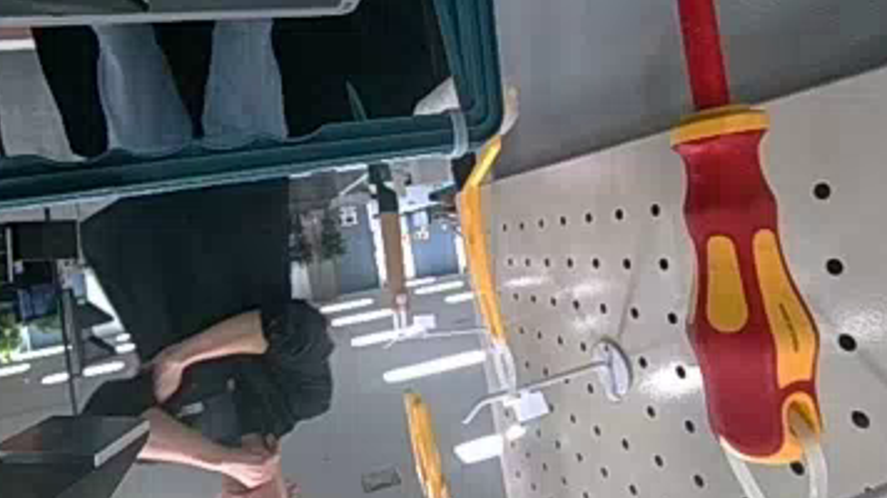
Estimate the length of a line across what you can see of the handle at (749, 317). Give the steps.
Real span ≈ 9.7 cm
Opposite edges: (701, 112), (783, 461)
Span in pixels = √((783 - 701)² + (461 - 112)²) = 359 px
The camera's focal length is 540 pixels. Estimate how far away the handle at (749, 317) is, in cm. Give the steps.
Depth = focal length · real span / span in pixels = 540 · 9.7 / 359 = 14.6 cm
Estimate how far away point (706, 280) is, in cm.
15.1
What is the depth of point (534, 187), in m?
0.398
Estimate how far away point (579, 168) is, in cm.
34.4
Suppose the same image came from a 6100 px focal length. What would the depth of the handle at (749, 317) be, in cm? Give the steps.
Depth = focal length · real span / span in pixels = 6100 · 9.7 / 359 = 164.8 cm
